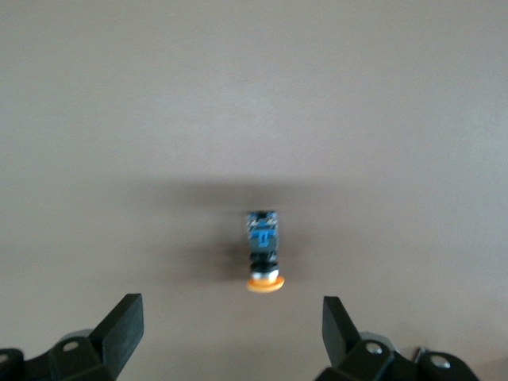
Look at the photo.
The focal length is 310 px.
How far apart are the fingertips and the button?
15.0 centimeters
